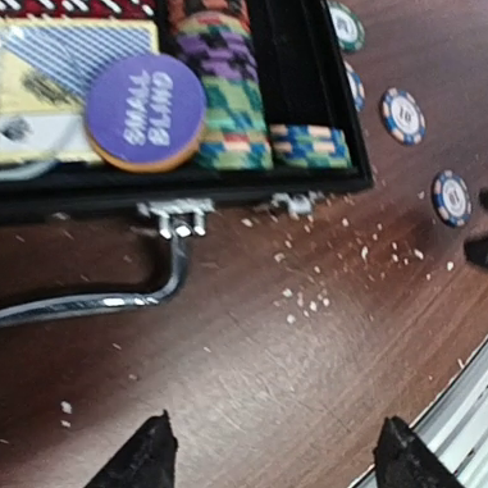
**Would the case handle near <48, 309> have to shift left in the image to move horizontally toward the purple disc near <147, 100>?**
no

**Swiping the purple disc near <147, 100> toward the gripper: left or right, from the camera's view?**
right

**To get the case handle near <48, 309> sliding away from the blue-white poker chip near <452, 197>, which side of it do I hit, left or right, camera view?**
right

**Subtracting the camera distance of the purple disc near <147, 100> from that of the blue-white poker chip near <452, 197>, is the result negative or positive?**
positive

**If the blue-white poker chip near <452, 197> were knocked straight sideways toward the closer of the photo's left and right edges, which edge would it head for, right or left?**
right

